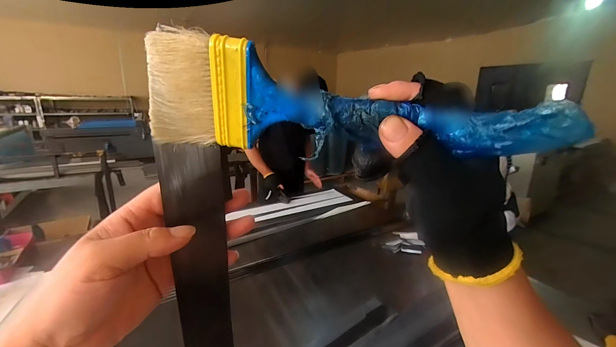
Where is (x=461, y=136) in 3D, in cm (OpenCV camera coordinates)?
(9.0, -2.2, 16.7)

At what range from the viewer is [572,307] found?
2.880ft

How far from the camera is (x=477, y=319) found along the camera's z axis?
22.8cm

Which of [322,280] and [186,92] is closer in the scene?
[186,92]

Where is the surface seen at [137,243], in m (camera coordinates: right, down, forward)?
(-0.109, 0.045, 0.182)

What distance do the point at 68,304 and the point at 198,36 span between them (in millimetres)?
177

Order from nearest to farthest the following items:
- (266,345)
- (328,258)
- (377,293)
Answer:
(266,345) < (377,293) < (328,258)

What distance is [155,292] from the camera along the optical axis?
8.88 inches

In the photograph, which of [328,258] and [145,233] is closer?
[145,233]

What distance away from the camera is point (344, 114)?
184mm

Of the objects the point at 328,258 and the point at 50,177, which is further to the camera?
the point at 50,177

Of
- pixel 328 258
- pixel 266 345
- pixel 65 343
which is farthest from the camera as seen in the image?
pixel 328 258

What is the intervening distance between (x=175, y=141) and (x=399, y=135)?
162 mm

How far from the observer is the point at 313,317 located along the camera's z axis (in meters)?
0.838

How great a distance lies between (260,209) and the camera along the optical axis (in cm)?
153.5

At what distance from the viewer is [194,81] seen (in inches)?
7.55

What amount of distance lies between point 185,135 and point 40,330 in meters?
0.143

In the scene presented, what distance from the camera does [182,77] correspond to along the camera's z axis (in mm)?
193

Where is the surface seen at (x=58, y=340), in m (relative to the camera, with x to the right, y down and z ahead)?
(-0.149, 0.100, 0.170)

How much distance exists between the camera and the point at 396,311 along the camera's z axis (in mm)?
847

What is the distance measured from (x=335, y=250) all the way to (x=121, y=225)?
108.9 cm

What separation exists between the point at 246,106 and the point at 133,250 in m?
0.118

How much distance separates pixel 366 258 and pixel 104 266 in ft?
3.264
